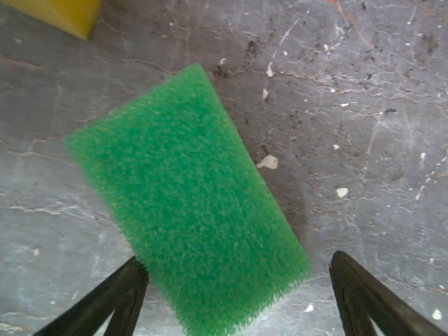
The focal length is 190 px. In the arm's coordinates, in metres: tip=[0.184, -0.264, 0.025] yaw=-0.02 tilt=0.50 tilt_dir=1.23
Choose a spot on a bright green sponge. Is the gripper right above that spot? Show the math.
Bright green sponge: pixel (186, 197)
Where the gripper would land: (238, 267)
Error right in the picture ≈ -0.025 m
Error up in the picture ≈ 0.035 m
Picture right, in the arm's axes = (cos(yaw), sin(yaw)) = (cos(-0.02), sin(-0.02)) = (1.000, -0.020)
Picture up, in the arm's axes = (-sin(yaw), cos(yaw)) = (0.020, 1.000)
Move = error right · picture right + error up · picture up = -0.025 · (1.000, -0.020) + 0.035 · (0.020, 1.000) = (-0.024, 0.036) m
Target = tip + move = (0.184, -0.264) + (-0.024, 0.036) = (0.160, -0.228) m
Distance to move = √((-0.024)² + 0.036²) = 0.043 m
Lined up (within 0.02 m)? 0.043 ≥ 0.02, so no
